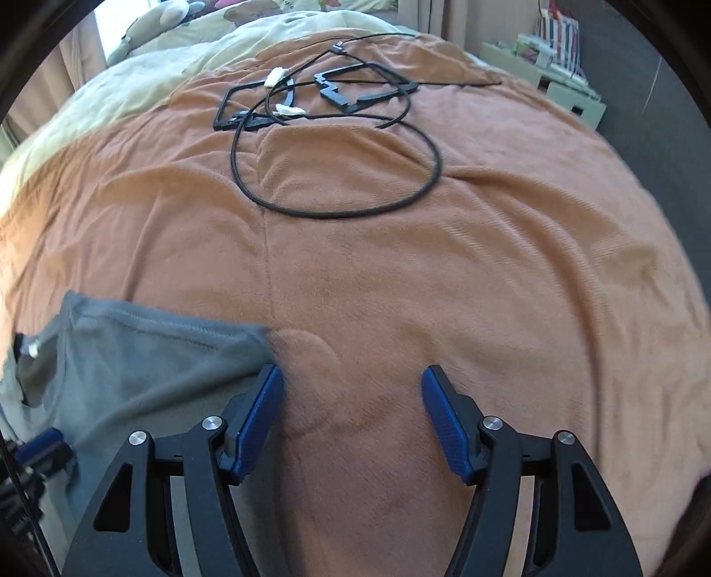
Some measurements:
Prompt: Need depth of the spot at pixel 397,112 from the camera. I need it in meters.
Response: About 0.209 meters.

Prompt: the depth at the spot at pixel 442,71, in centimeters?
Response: Its depth is about 24.6 centimeters.

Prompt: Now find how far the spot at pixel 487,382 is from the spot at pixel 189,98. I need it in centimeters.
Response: 43.1 centimeters

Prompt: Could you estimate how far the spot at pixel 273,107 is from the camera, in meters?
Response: About 0.219 meters from the camera.

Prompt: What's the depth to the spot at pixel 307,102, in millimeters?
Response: Depth: 223 millimeters.

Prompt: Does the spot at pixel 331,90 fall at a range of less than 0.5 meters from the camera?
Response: yes

